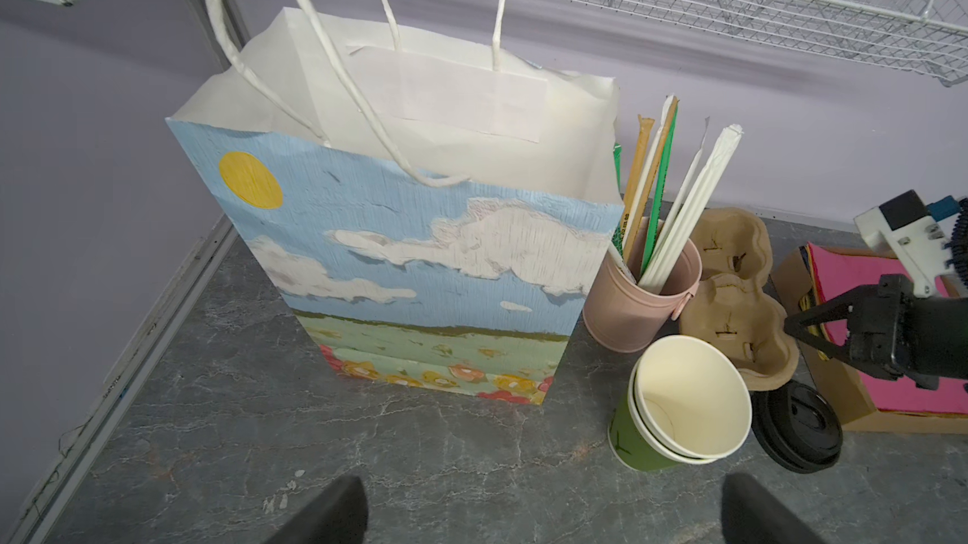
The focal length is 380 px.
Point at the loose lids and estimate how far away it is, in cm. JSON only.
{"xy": [798, 427], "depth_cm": 38.3}
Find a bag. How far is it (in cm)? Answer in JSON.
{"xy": [433, 277], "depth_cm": 23.1}
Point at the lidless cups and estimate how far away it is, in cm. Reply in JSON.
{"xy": [684, 402], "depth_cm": 34.8}
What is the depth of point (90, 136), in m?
0.354
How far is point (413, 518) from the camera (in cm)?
32.8
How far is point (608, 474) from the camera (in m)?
0.369
